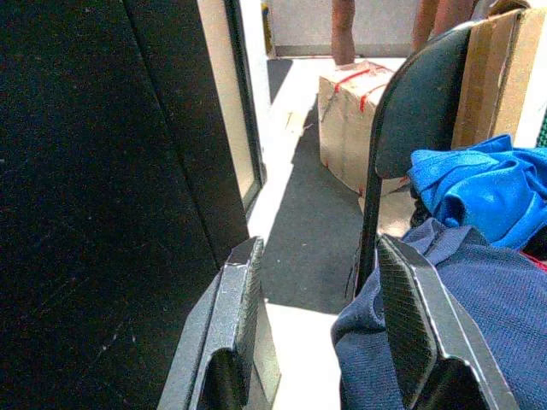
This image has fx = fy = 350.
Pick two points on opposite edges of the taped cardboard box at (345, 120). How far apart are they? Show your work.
Physical size ≈ 38.0 cm
Opposite edges: (331, 173), (362, 63)
Apparent size = √((362 - 331)² + (173 - 63)²) = 114 px
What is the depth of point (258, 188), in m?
1.20
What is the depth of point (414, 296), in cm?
7.7
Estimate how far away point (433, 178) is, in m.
0.25
